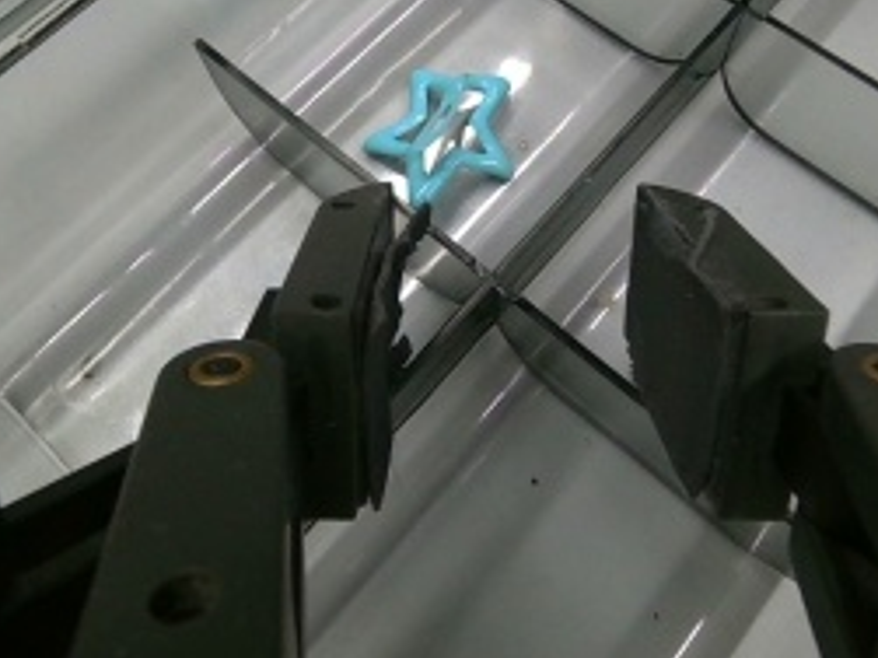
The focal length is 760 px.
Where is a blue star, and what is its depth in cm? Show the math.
Location: (428, 141)
Edges: (368, 142), (494, 136)
Apparent size = sqrt((494 - 368)**2 + (142 - 136)**2) = 126 px
Real size ~ 2.2 cm
Depth = focal length * real size / apparent size = 760 * 2.2 / 126 = 13.3 cm
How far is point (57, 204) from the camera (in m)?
0.134
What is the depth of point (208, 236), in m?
0.130
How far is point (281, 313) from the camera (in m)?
0.065
